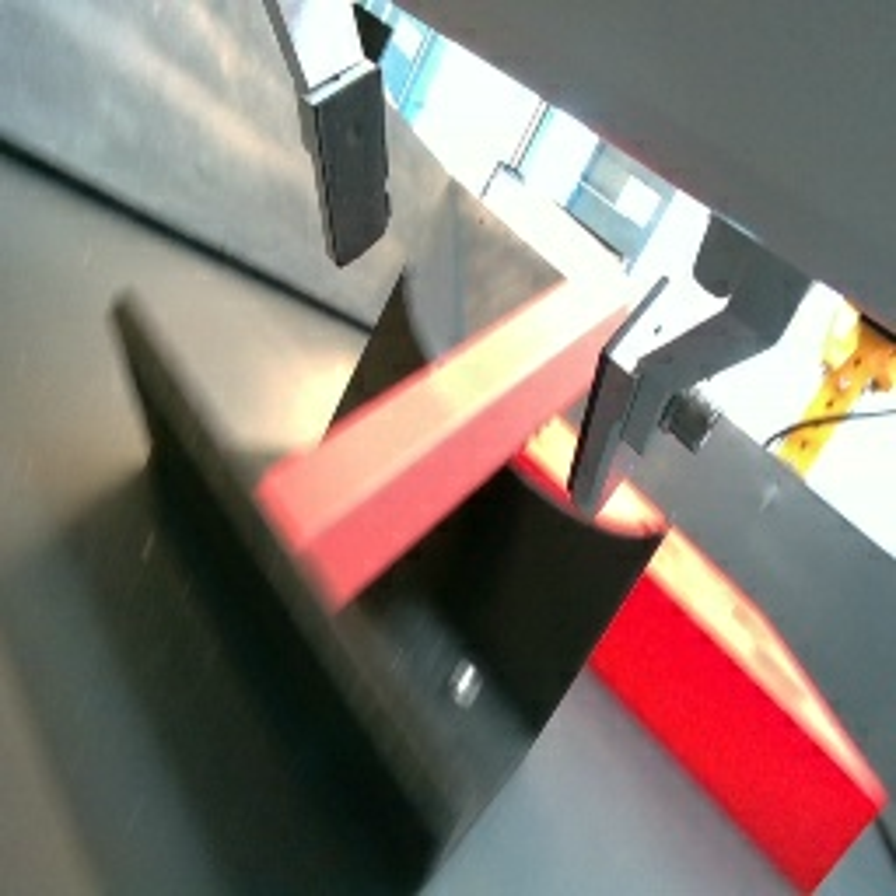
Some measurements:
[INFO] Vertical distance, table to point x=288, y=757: 0.0 in
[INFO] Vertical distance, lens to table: 3.5 in
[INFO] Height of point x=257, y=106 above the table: 2.8 in
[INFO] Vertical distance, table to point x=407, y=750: 1.4 in
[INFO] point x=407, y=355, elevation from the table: 2.1 in
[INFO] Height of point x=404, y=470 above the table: 1.9 in
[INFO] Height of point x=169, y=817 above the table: 0.0 in
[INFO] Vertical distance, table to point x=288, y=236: 1.0 in
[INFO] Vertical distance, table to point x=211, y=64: 2.9 in
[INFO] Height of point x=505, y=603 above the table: 1.0 in
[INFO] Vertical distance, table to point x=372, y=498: 1.7 in
